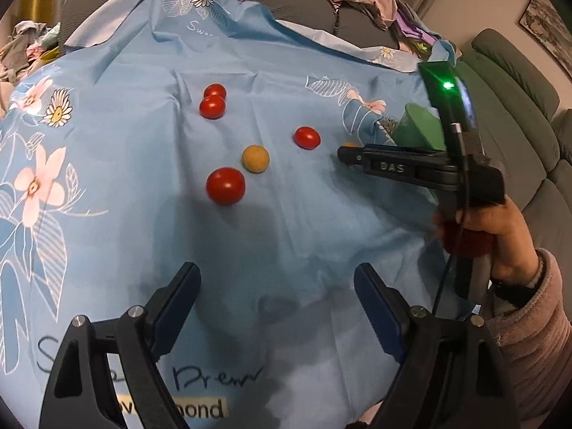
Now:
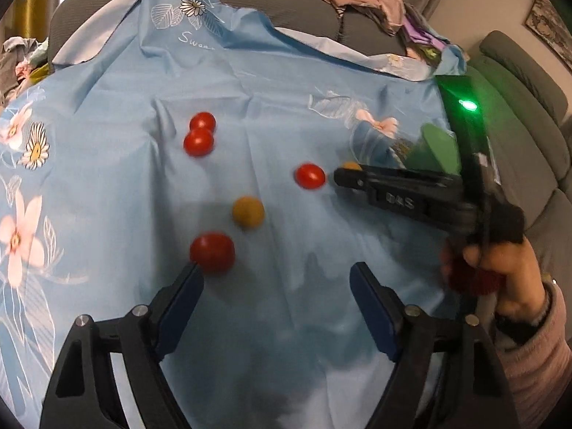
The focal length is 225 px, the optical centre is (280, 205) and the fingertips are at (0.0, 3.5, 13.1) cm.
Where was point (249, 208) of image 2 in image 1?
[257, 154]
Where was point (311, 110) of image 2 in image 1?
[308, 89]
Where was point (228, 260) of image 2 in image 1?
[239, 191]
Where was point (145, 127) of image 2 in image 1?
[168, 90]
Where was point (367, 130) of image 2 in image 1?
[358, 107]
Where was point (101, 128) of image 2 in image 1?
[126, 92]
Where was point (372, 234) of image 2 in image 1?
[367, 196]
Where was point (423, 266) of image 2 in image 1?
[415, 224]
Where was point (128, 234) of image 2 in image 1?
[151, 172]
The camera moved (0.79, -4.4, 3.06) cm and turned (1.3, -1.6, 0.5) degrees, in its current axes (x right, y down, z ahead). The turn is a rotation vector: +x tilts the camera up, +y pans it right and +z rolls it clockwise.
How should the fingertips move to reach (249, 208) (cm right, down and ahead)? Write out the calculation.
Same point in image 1: (257, 154)
Lens distortion: small
With the camera's turn undone = (257, 154) rotated by (-1.3, 1.6, -0.5) degrees = (263, 160)
Shift in y = 160 - 208 = -48 px
Pixels from centre = 160 - 205 = -45 px
Depth = (focal length * move down - pixels from centre * move ahead) / shift = (225 * (-4.4) - (-45) * 3.06) / (-48) = (-990 - (-137.7)) / (-48) = -852.3 / (-48) = 17.8 cm
Right of the camera = (x - centre x) * depth / focal length = (249 - 280) * 17.8 / 225 = -2.5 cm
Down from the camera = (y - centre y) * depth / focal length = (208 - 205) * 17.8 / 225 = 0.2 cm
From the fingertips = (right, down, depth) - fingertips = (-2.5, 0.2, 17.8) - (0.0, 3.5, 13.1) = (-2.5, -3.3, 4.7) cm
Between the fingers? no
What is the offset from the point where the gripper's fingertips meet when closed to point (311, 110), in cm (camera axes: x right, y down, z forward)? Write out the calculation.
Same point in image 1: (308, 89)
Lens distortion: too large to triangulate
Depth: about 28.1 cm
Right of the camera: about 4.2 cm
Down from the camera: about -12.8 cm
From the fingertips = (right, down, depth) - fingertips = (4.2, -12.8, 28.1) - (0.0, 3.5, 13.1) = (4.2, -16.3, 15.0) cm
Between the fingers? no
